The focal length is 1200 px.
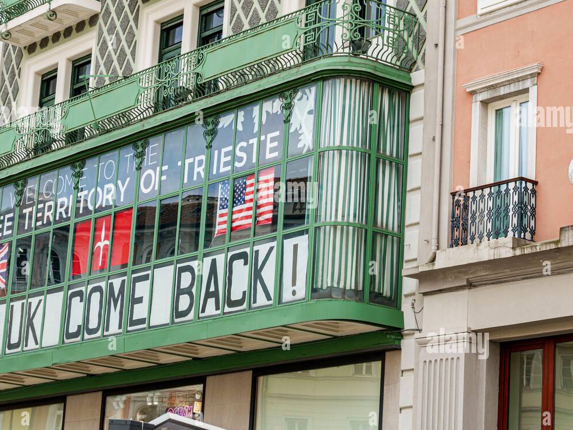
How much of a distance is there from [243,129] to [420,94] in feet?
10.1

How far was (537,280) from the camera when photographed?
54.3 feet

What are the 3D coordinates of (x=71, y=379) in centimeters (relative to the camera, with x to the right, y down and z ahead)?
(-442, 339, 2464)

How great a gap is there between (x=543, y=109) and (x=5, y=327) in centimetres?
1213

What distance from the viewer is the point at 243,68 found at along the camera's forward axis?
20636mm

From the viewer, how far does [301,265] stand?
18.3m

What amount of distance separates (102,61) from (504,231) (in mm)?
12804

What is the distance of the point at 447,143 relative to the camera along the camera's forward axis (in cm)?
1852

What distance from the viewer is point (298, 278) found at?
18340 millimetres

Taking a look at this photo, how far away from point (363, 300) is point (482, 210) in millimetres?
2264

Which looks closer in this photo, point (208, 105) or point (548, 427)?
point (548, 427)

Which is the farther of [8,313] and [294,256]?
[8,313]

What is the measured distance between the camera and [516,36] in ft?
58.9

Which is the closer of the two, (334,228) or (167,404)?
(334,228)

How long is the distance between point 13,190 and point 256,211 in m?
8.02

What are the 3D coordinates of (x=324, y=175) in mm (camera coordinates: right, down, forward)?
(583, -614, 18565)

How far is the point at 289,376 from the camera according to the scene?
20067 millimetres

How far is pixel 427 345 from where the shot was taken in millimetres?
17741

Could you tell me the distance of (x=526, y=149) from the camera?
1753 centimetres

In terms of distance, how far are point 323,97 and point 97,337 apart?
6384mm

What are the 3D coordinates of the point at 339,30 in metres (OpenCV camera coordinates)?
(0.93, -3.21, 20.89)
